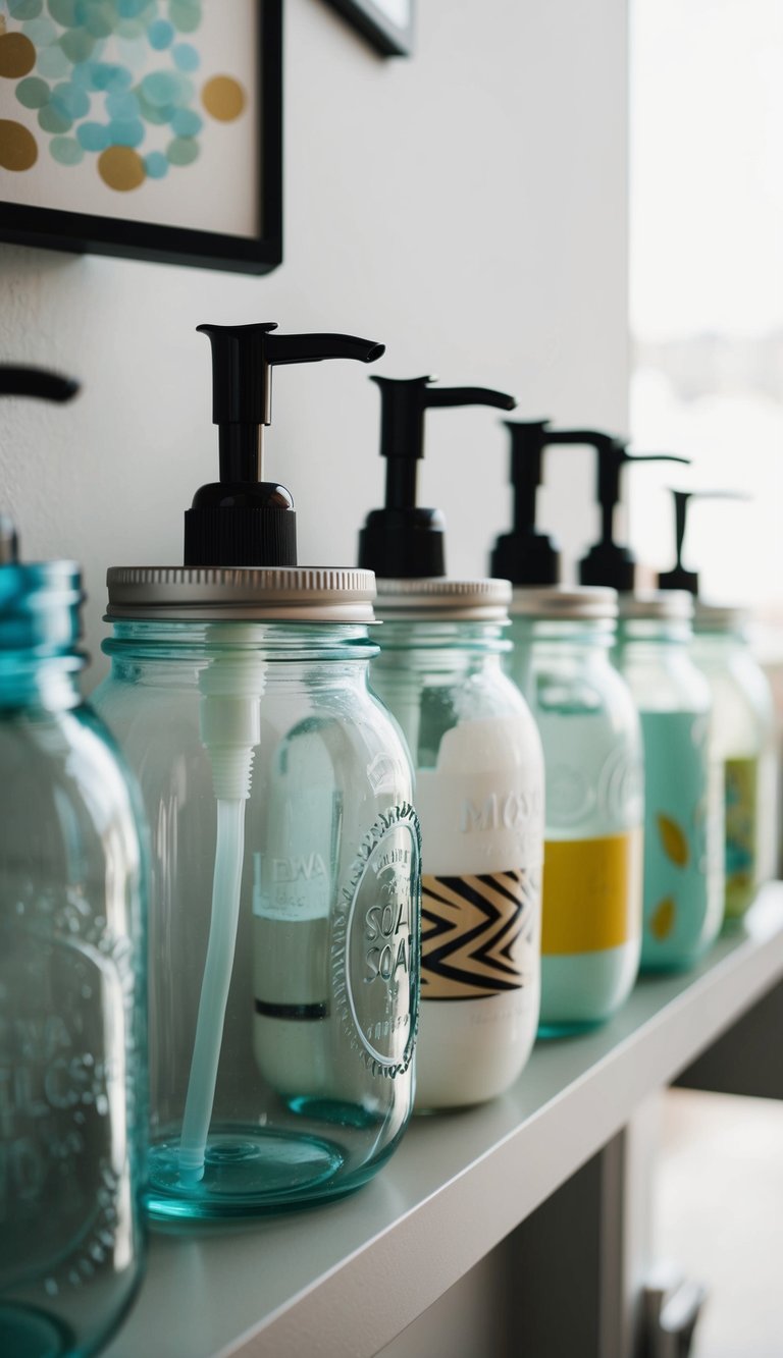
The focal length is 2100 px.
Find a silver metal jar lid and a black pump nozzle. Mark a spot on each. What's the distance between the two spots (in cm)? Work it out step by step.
Silver metal jar lid: at (243, 594), depth ≈ 52.8 cm
Black pump nozzle: at (240, 423), depth ≈ 56.1 cm
Offset in the image plane ≈ 4.7 cm
Depth offset = 56.1 - 52.8 = 3.3 cm
Straight-line distance = √(offset in the image plane² + depth offset²) = √(4.7² + 3.3²) = 5.7 cm
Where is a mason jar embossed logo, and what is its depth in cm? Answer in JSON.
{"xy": [382, 944], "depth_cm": 56.1}
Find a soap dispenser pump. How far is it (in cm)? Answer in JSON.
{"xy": [267, 834], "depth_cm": 55.8}
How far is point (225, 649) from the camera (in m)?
0.543
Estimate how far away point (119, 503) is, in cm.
63.5
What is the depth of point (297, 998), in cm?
56.4
